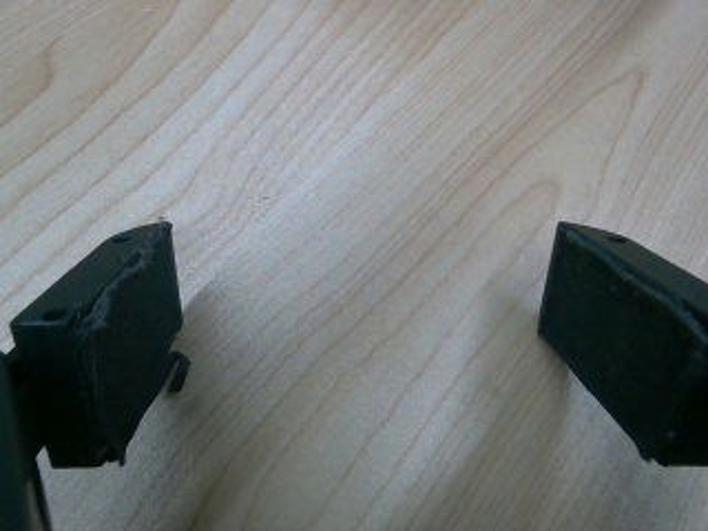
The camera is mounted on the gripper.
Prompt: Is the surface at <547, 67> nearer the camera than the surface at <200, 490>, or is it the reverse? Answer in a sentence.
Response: Looking at the surface at <547, 67> and the surface at <200, 490>, what sits nearer the lens is the surface at <200, 490>.

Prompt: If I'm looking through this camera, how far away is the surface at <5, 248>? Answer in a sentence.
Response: By my estimate, the surface at <5, 248> is 10.4 centimeters from the camera.

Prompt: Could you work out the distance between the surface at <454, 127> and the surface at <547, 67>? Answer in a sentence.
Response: The straight-line distance between the surface at <454, 127> and the surface at <547, 67> is 3.6 centimeters.

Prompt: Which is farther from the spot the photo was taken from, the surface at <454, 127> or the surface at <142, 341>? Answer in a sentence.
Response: Between the surface at <142, 341> and the surface at <454, 127>, the one that lies farther from the camera is the surface at <454, 127>.

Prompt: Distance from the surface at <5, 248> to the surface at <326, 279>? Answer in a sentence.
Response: Measured point to point, the surface at <326, 279> and the surface at <5, 248> are 7.3 centimeters apart.

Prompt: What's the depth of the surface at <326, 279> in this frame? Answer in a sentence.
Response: Relative to the camera, the surface at <326, 279> sits at a depth of 10.5 centimeters.

